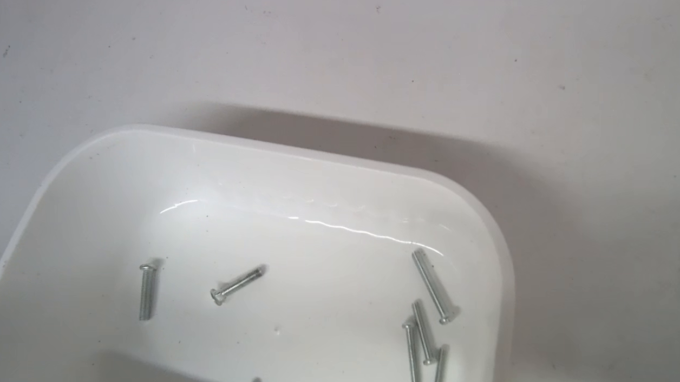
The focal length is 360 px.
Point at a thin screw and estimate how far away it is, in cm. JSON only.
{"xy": [220, 295], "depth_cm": 22.7}
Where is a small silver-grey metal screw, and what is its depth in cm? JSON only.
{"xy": [148, 268], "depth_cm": 23.8}
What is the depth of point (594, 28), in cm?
26.3
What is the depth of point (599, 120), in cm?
24.2
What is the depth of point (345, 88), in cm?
27.0
